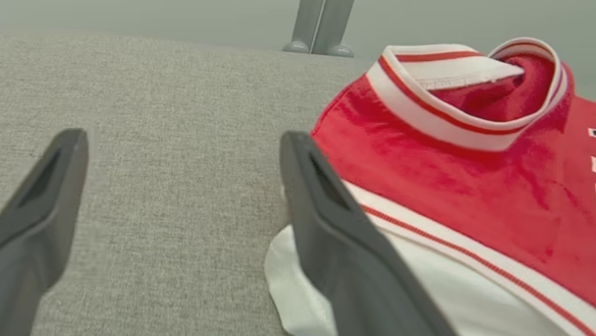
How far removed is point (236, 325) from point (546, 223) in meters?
0.145

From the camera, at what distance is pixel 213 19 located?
672 millimetres

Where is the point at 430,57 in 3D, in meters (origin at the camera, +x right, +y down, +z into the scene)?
(0.061, -0.053, 0.248)

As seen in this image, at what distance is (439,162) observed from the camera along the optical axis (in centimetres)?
25.2

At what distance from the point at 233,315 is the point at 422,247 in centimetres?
7.5

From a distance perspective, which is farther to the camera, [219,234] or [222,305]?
[219,234]

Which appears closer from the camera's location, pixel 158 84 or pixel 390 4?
pixel 158 84

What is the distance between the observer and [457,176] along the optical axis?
252 millimetres

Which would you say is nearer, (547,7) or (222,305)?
(222,305)

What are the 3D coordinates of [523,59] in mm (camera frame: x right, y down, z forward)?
(113, -57, 278)

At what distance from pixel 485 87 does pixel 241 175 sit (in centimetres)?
12.5

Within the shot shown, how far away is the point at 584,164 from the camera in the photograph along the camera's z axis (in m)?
0.287

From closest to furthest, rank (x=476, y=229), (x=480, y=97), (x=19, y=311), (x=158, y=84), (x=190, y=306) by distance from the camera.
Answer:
(x=19, y=311), (x=190, y=306), (x=476, y=229), (x=480, y=97), (x=158, y=84)

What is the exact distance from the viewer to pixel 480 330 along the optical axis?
18.7 centimetres

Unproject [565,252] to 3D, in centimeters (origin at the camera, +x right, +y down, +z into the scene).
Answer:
(11.1, 3.5, 24.3)

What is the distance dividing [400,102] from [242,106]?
4.08 inches

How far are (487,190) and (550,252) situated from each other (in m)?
0.035

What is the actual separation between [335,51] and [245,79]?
421 mm

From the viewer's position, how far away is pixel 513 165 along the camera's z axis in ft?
0.876

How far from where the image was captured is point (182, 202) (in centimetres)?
23.1

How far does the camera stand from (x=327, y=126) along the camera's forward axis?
23.9cm

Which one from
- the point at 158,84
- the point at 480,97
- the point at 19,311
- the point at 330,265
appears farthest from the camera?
the point at 158,84

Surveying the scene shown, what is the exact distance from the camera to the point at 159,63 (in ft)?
1.109
